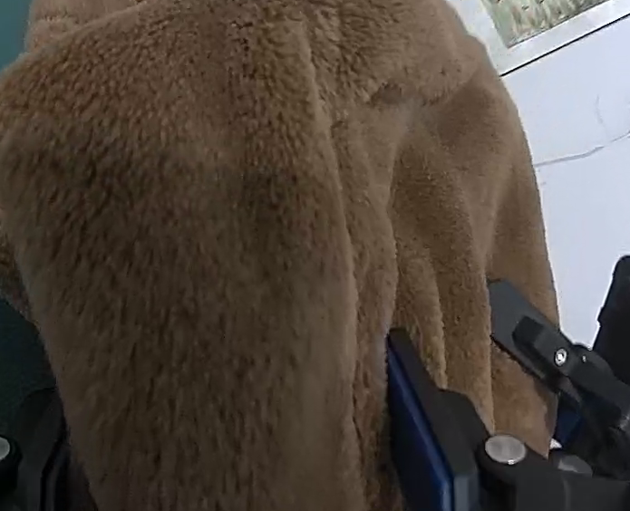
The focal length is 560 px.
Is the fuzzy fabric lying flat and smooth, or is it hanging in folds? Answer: It is bunched up and draped in loose folds.
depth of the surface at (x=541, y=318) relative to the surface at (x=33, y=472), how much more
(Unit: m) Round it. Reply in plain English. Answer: Depth difference is 0.12 meters.
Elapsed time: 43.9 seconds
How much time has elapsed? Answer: 43.9 seconds
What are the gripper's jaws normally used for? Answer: They are used for grasping and holding objects.
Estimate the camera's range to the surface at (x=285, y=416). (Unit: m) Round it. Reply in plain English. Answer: 0.08 meters from the camera.
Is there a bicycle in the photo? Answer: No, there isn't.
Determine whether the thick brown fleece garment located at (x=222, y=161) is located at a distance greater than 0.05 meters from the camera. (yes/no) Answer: Yes
